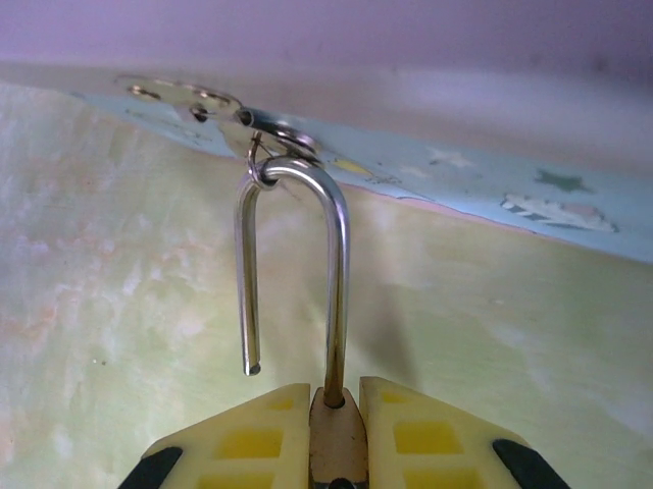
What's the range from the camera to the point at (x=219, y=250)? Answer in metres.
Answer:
approx. 0.138 meters
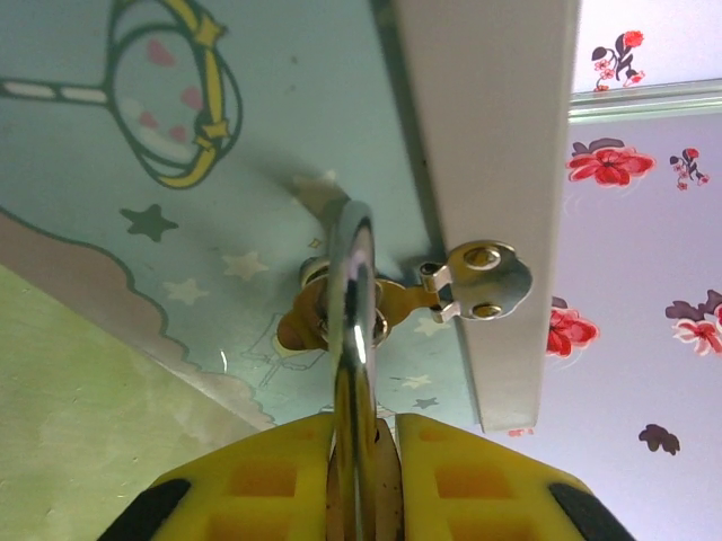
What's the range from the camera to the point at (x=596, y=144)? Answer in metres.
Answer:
approx. 0.704 meters
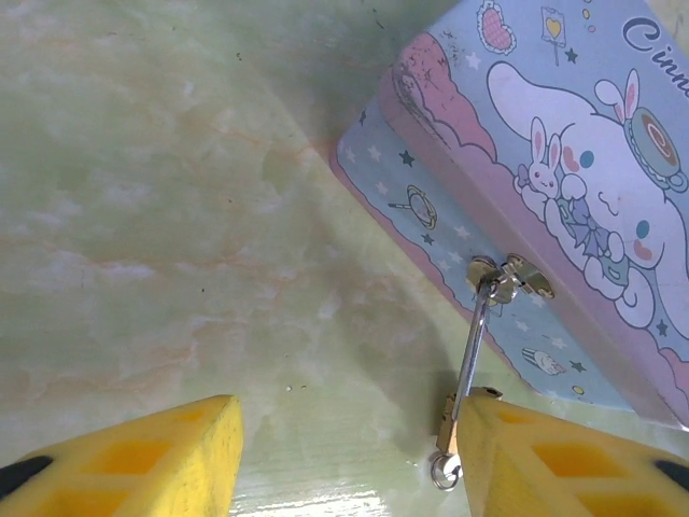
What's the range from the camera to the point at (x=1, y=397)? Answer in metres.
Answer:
approx. 0.145 meters
